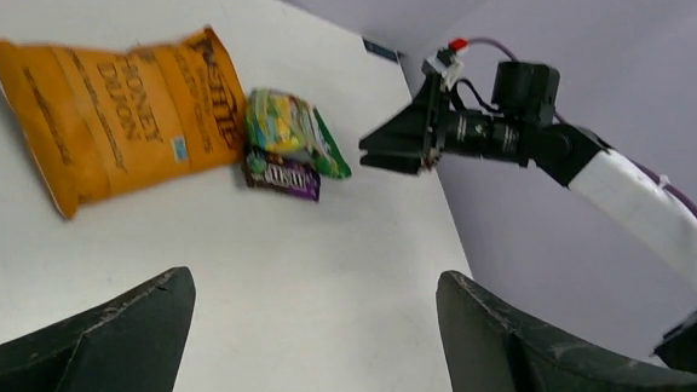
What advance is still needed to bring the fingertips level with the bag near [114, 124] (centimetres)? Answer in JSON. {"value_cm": 27.9}
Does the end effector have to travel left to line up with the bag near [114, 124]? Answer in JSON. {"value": true}
